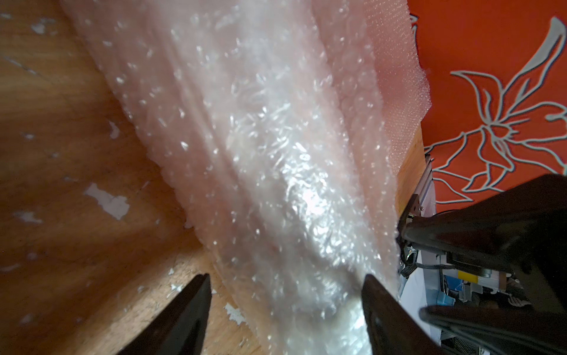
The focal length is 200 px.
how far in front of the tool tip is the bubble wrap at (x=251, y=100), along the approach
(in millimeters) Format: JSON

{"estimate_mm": 7}

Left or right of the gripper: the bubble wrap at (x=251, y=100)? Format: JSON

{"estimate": "left"}

